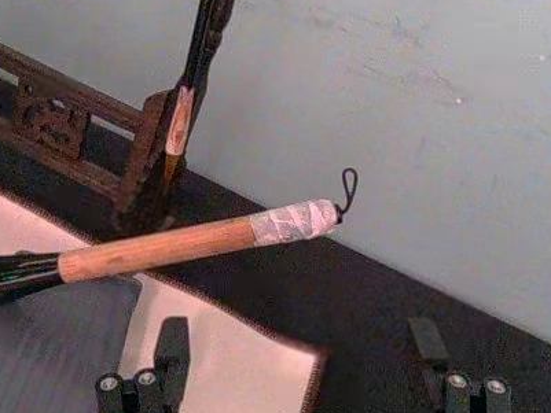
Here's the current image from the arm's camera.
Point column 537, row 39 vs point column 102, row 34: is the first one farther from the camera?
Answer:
no
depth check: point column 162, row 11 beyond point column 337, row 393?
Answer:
yes
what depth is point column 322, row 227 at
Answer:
21.3cm, roughly.
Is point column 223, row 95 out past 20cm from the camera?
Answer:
yes
